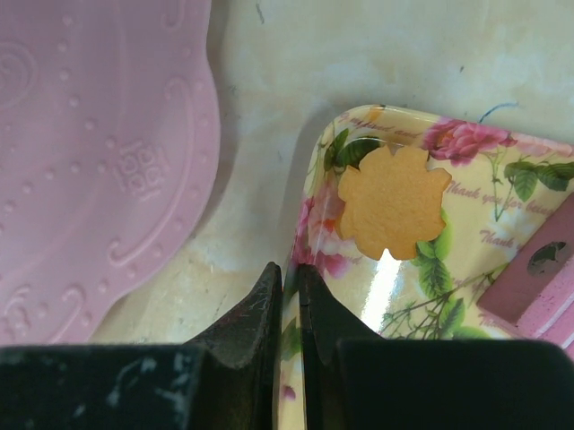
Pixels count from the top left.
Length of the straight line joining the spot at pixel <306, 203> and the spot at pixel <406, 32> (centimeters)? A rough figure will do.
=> ~8 centimeters
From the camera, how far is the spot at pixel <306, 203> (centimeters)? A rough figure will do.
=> Close to 15 centimeters.
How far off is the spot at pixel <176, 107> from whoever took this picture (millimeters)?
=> Approximately 139 millimeters.
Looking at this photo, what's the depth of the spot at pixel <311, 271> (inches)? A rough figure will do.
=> 5 inches, roughly.
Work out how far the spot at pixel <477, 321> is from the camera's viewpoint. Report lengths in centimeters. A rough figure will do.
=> I'd say 16 centimeters.
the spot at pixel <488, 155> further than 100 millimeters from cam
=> Yes.
